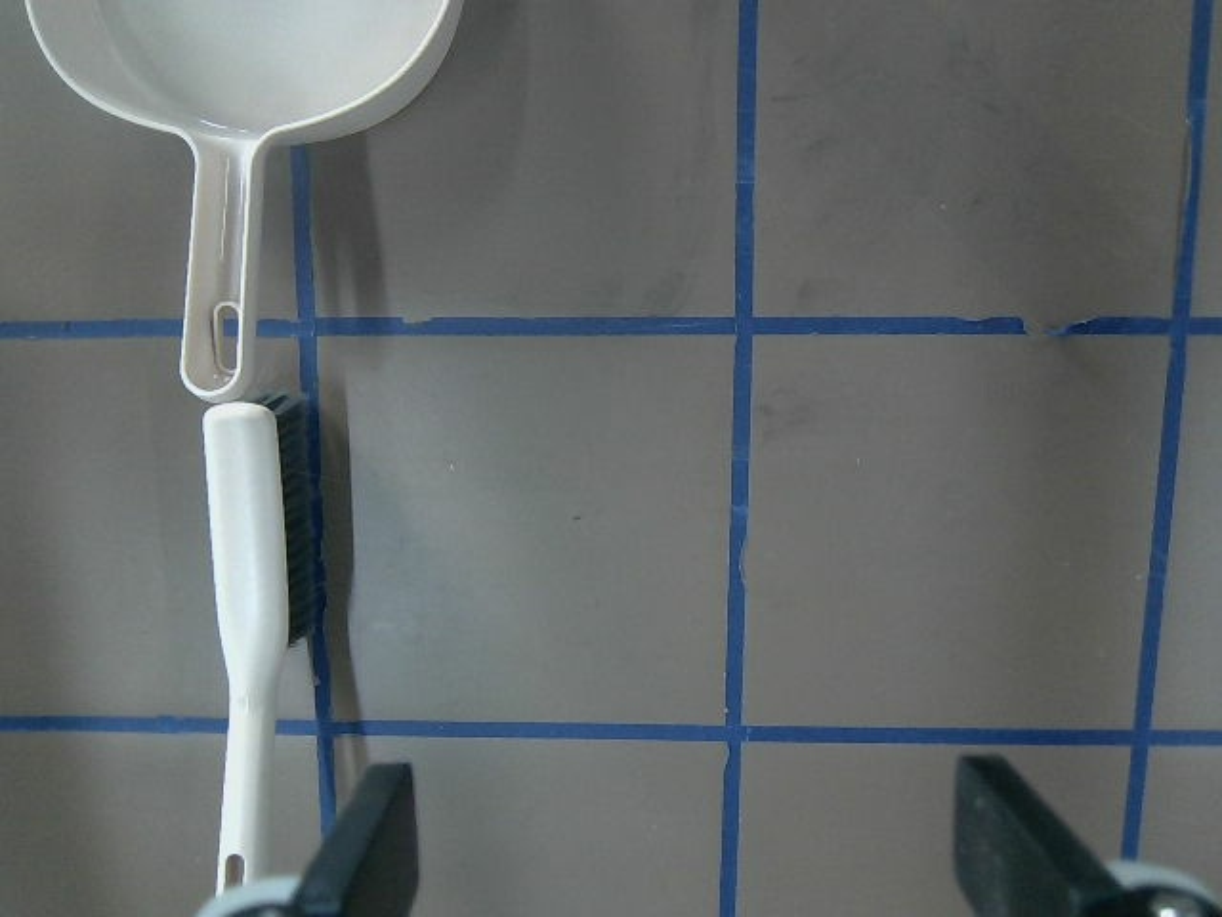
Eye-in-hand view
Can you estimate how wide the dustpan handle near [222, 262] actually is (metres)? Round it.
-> 0.04 m.
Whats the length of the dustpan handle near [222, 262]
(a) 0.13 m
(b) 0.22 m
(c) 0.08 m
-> a
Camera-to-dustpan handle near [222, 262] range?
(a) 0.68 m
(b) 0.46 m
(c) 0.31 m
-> b
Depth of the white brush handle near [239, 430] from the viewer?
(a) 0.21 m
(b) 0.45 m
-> b
